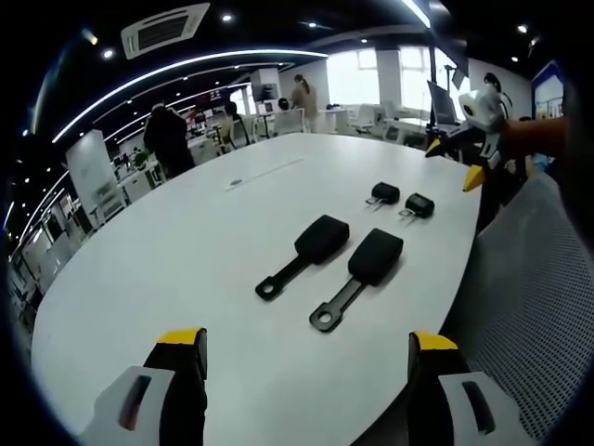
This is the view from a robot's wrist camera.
distance camera the spot at (272, 177)
Round it.
54 cm

At what distance from the camera does the spot at (227, 76) appear? Round it.
423 cm

Judging by depth only, is the spot at (189, 295) nearer to the viewer than the spot at (370, 392)? Return a boolean.
false

the spot at (358, 203) vs the spot at (406, 255), which is further away
the spot at (358, 203)

If I'm looking through this camera, how far away is the spot at (382, 155)? Round it.
62 cm

Checking: how far is the spot at (370, 392) from the spot at (406, 255)? Round it.
19 cm

If you stretched a string from the spot at (382, 155) straight to the spot at (358, 203), how long would it be? Round it.
36 cm

